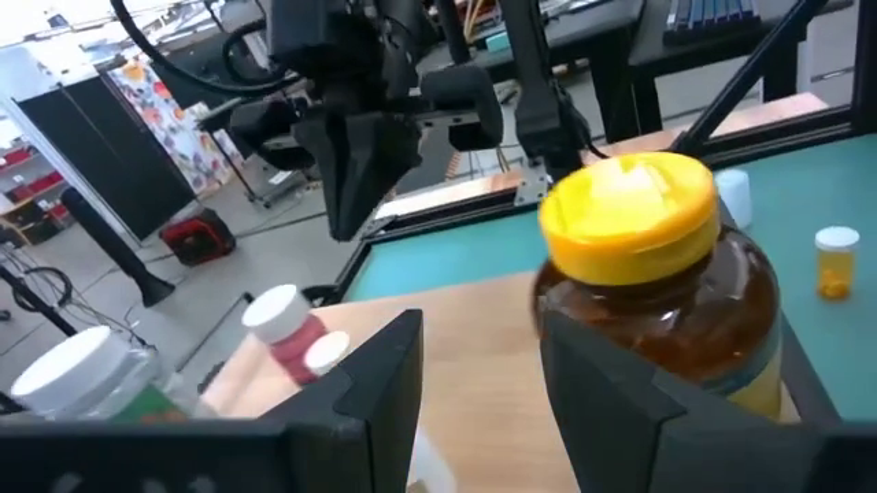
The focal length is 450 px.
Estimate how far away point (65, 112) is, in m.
3.92
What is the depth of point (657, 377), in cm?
7.0
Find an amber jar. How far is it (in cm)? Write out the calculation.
Location: (644, 274)
Edges: (544, 201), (778, 312)
Apparent size = √((778 − 544)² + (312 − 201)²) = 259 px
Real size ≈ 6.9 cm
Distance = focal length × real size / apparent size = 450 × 6.9 / 259 = 12.0 cm
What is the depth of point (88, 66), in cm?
407.4
